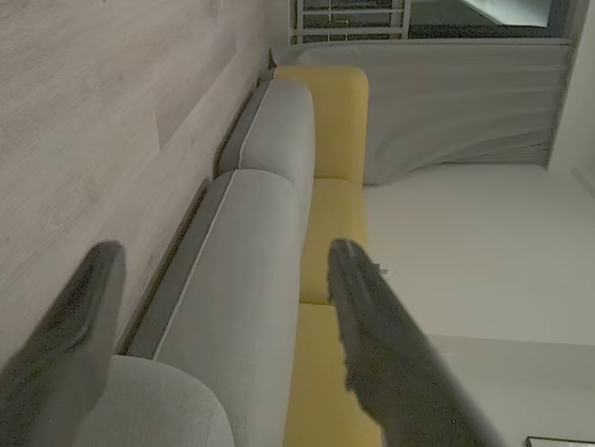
**From where the camera stands, is the spot at (x=131, y=340) or the yellow backrest at (x=334, y=113) closer? Answer in JSON.**
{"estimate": "spot at (x=131, y=340)"}

**Depth of the spot at (x=88, y=134) from the viewer? Use metres. Answer in JSON.**
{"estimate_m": 1.00}

**Is the spot at (x=278, y=268) farther from the camera than the spot at (x=479, y=162), or is it the other way around? Answer in JSON.**
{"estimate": "spot at (x=479, y=162)"}

**Which is closest to the camera between the spot at (x=486, y=240) and the spot at (x=153, y=244)? Answer in JSON.**
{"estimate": "spot at (x=153, y=244)"}

**the depth at the spot at (x=413, y=144)? Use metres. Answer in JSON.**
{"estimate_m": 4.00}

**Estimate, in the real 3D scene, the distance from the spot at (x=479, y=162) to the yellow backrest at (x=334, y=113). Use metres. Answer in JSON.**
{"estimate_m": 1.55}

